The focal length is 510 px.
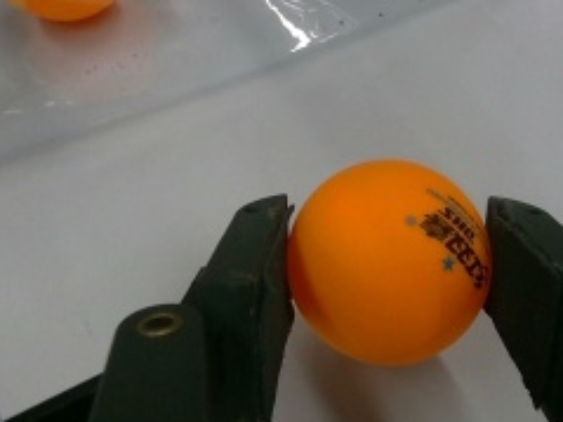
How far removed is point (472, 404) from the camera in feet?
0.38

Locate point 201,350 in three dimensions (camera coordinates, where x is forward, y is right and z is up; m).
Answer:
(0.065, -0.010, -0.017)

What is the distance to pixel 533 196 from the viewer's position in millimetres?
141

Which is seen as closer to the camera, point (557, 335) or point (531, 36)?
point (557, 335)

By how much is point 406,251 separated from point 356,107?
0.309ft

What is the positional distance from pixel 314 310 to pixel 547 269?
3.7 cm

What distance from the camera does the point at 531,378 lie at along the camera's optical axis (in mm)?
76

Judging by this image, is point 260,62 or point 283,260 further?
point 260,62

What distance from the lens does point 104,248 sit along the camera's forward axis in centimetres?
13.9

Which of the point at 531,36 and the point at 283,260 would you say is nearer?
the point at 283,260

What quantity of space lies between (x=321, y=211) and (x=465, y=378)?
6.4cm

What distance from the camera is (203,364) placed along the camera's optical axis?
0.06 m

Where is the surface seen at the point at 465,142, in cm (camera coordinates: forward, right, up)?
(15.2, 5.7, 2.1)

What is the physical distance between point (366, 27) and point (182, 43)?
63 millimetres

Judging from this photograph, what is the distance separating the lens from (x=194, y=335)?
6.7 cm

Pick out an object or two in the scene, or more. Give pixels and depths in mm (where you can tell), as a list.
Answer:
- clear wall [201,31]
- held ball [387,262]: 75 mm

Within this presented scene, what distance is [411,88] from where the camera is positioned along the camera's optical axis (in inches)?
6.42

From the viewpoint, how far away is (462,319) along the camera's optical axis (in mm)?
80
